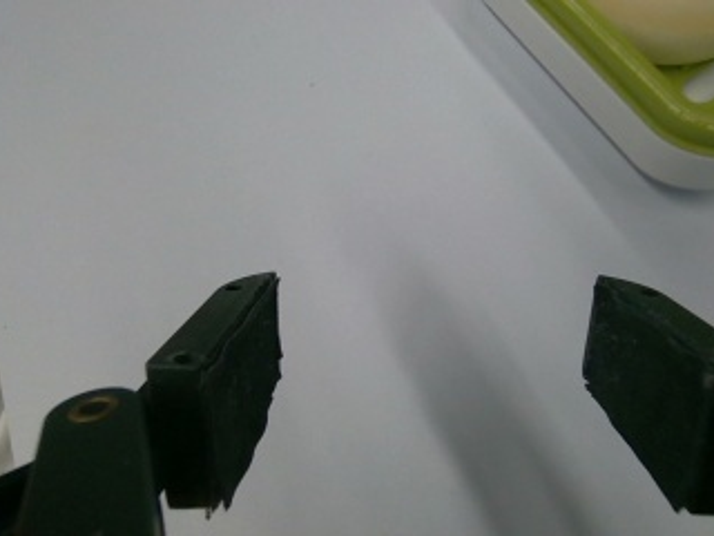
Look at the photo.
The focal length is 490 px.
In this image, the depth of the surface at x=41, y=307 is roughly 7.9 inches.
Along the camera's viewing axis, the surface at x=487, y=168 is 6.4 inches out.
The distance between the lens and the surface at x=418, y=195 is 6.6 inches.
